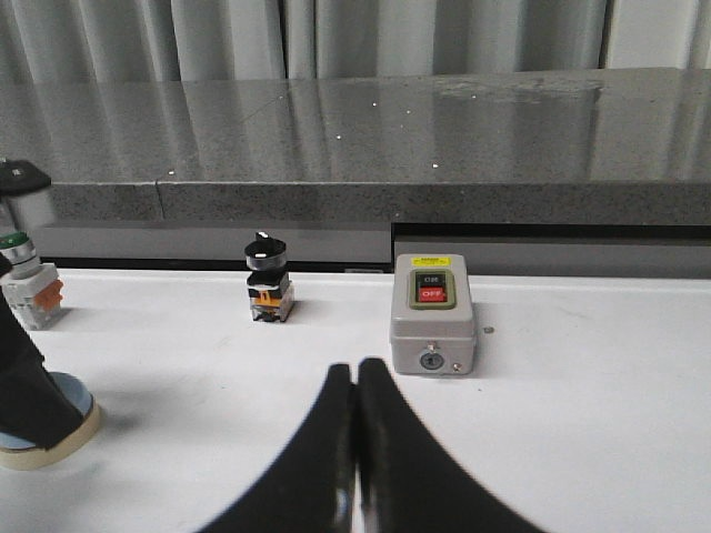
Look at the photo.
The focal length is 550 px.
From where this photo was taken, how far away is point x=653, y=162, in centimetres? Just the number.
50.4
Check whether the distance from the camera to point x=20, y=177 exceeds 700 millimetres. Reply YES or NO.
NO
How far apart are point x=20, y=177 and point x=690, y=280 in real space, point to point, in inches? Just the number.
20.9
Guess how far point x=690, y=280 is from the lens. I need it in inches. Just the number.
19.6
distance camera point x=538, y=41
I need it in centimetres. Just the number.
103.4
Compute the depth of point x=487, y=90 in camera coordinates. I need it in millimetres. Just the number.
858
